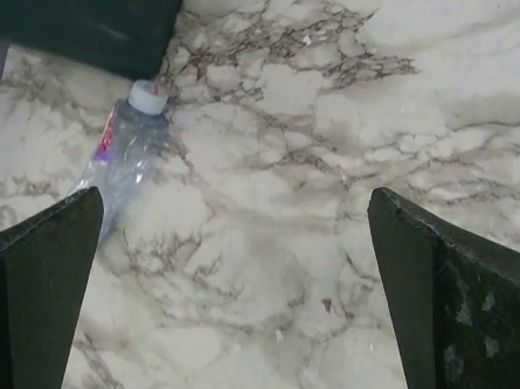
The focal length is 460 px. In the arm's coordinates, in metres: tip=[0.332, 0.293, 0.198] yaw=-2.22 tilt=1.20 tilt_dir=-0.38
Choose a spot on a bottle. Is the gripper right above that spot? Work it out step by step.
Bottle: at (134, 137)
Where the gripper would land: (403, 227)
Gap right in the picture ~ -0.225 m
Gap up in the picture ~ 0.089 m
Picture right, in the arm's axes = (cos(yaw), sin(yaw)) = (cos(-2.22), sin(-2.22)) = (-0.605, -0.797)
Picture up, in the arm's axes = (-sin(yaw), cos(yaw)) = (0.797, -0.605)
Move = gap right * picture right + gap up * picture up = -0.225 * (-0.605, -0.797) + 0.089 * (0.797, -0.605) = (0.207, 0.125) m
Goal = tip + move = (0.332, 0.293) + (0.207, 0.125) = (0.539, 0.418) m
Distance to move = sqrt(0.207**2 + 0.125**2) = 0.242 m
Lined up (within 0.02 m)? 0.242 >= 0.02, so no
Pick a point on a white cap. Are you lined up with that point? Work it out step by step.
White cap: at (147, 97)
Where the gripper would land: (403, 227)
Gap right in the picture ~ -0.194 m
Gap up in the picture ~ 0.116 m
Picture right, in the arm's axes = (cos(yaw), sin(yaw)) = (cos(-2.22), sin(-2.22)) = (-0.605, -0.797)
Picture up, in the arm's axes = (-sin(yaw), cos(yaw)) = (0.797, -0.605)
Move = gap right * picture right + gap up * picture up = -0.194 * (-0.605, -0.797) + 0.116 * (0.797, -0.605) = (0.210, 0.084) m
Goal = tip + move = (0.332, 0.293) + (0.210, 0.084) = (0.542, 0.377) m
Distance to move = sqrt(0.210**2 + 0.084**2) = 0.226 m
Lined up (within 0.02 m)? 0.226 >= 0.02, so no
